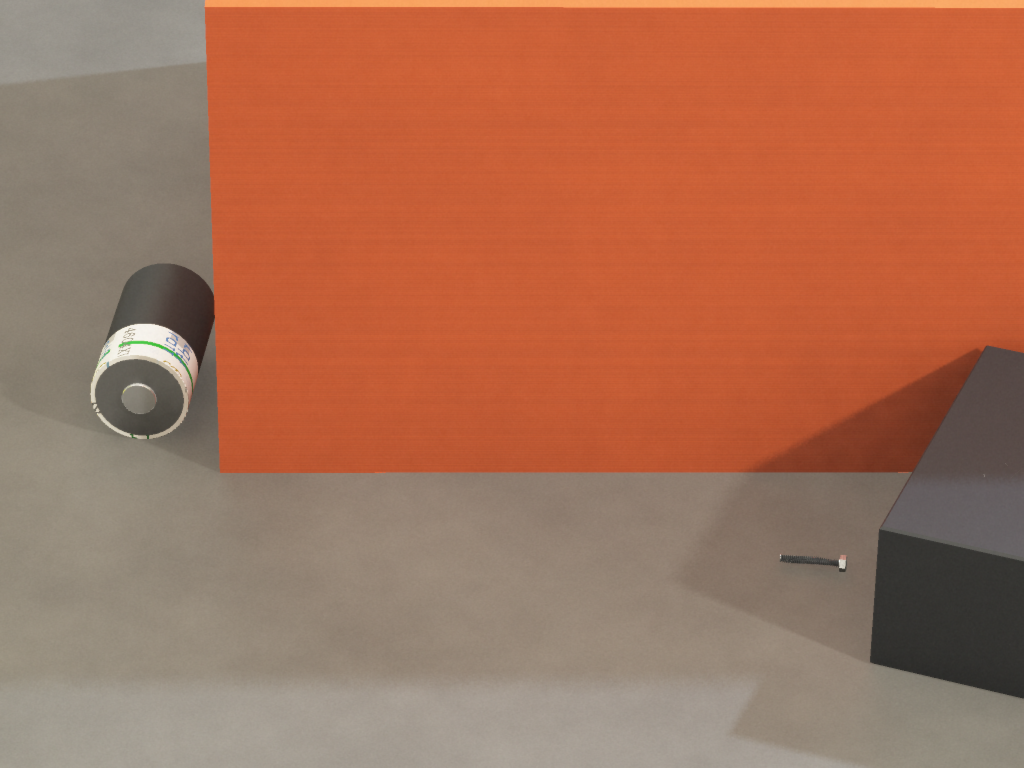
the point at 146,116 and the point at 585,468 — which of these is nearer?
the point at 585,468

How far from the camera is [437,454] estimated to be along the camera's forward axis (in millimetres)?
1336

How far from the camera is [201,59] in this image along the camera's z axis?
5.221 feet

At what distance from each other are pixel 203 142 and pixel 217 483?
23.6cm

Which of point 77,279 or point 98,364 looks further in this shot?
point 77,279

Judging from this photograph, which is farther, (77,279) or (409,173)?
(77,279)

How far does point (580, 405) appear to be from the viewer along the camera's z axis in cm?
132.7

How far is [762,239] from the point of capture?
1.296 m

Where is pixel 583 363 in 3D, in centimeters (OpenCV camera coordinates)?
(2.3, -0.7, 131.9)

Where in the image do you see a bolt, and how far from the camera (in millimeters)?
[817,561], 1293 millimeters

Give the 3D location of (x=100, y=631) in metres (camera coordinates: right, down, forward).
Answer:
(-0.127, 0.077, 1.261)

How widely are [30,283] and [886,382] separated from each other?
317 mm

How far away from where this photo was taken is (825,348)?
4.323 ft

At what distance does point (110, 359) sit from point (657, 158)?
198 mm

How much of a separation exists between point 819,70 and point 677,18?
48mm

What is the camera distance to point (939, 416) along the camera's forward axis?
1.332m

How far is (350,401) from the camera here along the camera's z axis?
1.325m

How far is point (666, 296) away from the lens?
1306 millimetres
